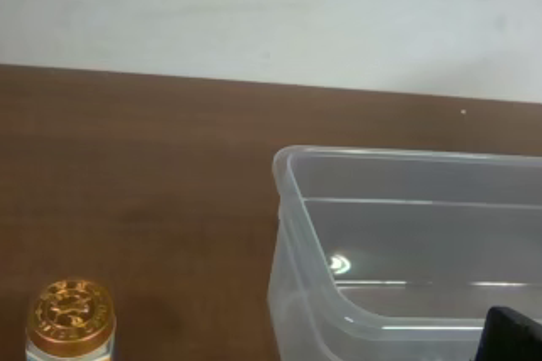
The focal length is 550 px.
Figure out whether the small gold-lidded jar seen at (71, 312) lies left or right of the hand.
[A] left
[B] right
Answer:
[A]
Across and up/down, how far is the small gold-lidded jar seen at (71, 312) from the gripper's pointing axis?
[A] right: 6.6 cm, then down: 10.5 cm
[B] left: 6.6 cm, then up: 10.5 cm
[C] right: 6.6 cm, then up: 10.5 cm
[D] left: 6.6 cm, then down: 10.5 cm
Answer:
[D]
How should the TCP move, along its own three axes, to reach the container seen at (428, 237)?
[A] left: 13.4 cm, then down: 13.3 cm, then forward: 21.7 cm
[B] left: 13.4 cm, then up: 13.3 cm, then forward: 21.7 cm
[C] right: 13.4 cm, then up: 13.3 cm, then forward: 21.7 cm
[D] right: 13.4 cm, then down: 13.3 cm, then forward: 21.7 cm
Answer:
[D]
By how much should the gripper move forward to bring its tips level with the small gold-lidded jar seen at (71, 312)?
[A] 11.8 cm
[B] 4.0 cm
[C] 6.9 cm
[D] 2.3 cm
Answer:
[A]
